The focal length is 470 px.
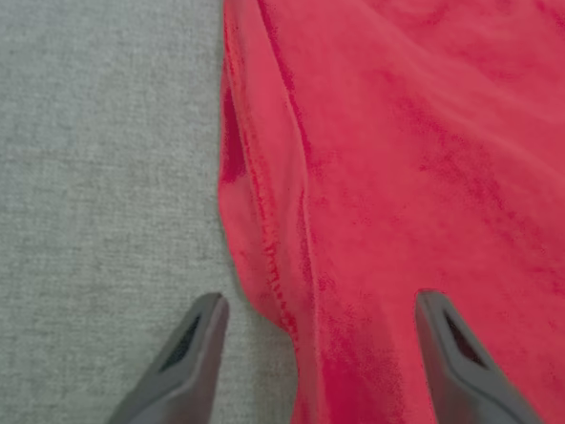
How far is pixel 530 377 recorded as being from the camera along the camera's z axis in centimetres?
12.8

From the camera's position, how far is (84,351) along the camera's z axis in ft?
0.36

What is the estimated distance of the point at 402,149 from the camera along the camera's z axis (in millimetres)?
151

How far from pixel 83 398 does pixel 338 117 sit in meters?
0.10

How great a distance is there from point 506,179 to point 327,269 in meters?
0.07

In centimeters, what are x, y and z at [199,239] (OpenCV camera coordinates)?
(-2.3, 0.8, 13.0)

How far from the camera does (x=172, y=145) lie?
14.3 centimetres

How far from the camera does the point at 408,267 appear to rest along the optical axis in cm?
13.4

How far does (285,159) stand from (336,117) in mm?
25

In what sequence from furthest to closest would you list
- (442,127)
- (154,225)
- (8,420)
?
1. (442,127)
2. (154,225)
3. (8,420)

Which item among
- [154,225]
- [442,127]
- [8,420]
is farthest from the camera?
[442,127]

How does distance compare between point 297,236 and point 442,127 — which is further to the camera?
point 442,127

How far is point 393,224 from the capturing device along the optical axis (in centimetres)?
13.9

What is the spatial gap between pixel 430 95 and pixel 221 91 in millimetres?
69

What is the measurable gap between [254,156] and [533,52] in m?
0.14

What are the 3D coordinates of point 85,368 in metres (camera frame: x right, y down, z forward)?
(-0.046, 0.036, 0.109)

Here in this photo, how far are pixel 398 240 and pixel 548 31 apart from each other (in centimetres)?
14.1

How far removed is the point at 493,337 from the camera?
0.13 metres

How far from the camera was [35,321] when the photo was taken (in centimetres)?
11.1

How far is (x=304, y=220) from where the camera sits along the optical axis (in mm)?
120

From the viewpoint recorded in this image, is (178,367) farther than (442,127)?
No

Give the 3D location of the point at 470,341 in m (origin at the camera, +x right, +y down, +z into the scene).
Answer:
(0.034, 0.023, 0.081)

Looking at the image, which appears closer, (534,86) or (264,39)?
(264,39)
